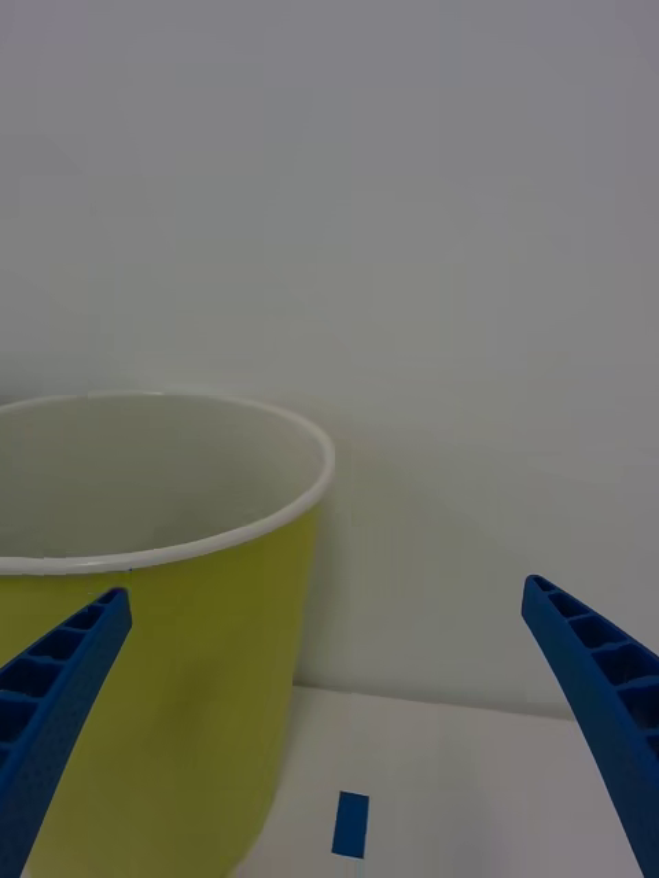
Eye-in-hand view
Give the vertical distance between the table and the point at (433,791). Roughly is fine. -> ~0 cm
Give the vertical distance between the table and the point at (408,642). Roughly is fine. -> ~5 cm
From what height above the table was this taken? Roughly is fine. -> ~33 cm
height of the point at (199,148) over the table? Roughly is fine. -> ~37 cm
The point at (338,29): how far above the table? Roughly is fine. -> ~43 cm
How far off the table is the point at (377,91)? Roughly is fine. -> ~40 cm
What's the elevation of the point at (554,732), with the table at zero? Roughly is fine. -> ~0 cm
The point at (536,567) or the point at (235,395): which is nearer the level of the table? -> the point at (536,567)
